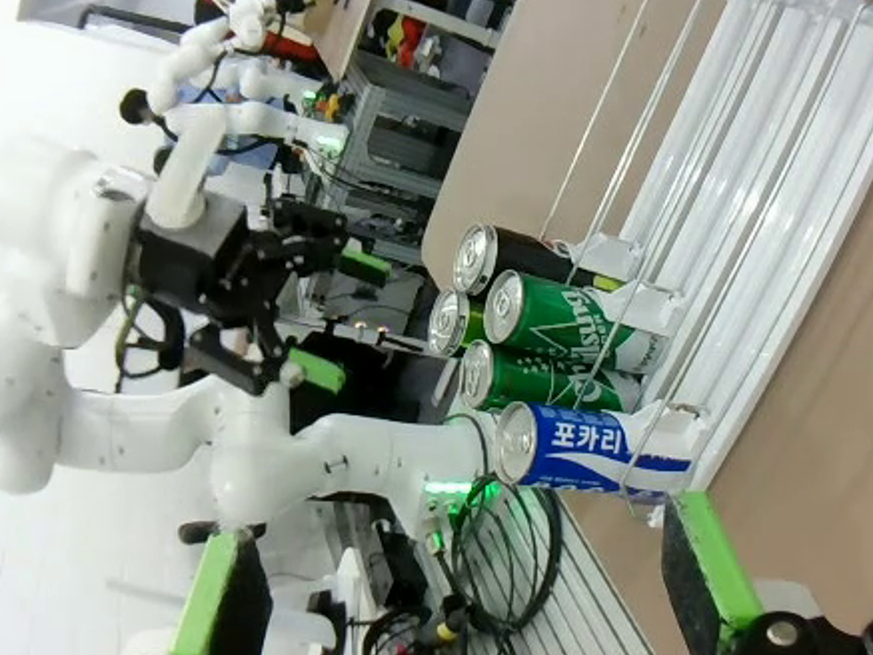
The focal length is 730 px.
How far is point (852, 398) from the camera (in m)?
0.40
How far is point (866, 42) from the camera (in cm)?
41.9
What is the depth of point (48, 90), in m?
3.26
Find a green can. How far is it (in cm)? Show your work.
Position in the image: (556, 320)
Endpoints: (566, 361), (584, 289)
Apparent size = √((584 - 566)² + (361 - 289)²) = 74 px
Actual size ≈ 5.2 cm
Distance from the camera = focal length × actual size / apparent size = 730 × 5.2 / 74 = 51.3 cm
